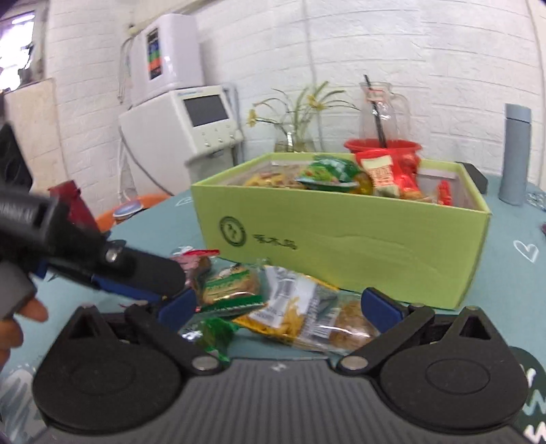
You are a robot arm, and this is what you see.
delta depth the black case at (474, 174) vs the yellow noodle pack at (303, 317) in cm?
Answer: 24.1 cm
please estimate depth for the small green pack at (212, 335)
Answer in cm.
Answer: 15.7 cm
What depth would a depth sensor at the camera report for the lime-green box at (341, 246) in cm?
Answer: 20.2 cm
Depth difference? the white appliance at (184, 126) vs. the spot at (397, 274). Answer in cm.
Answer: 46.3 cm
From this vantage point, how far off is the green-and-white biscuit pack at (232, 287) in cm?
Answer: 20.2 cm
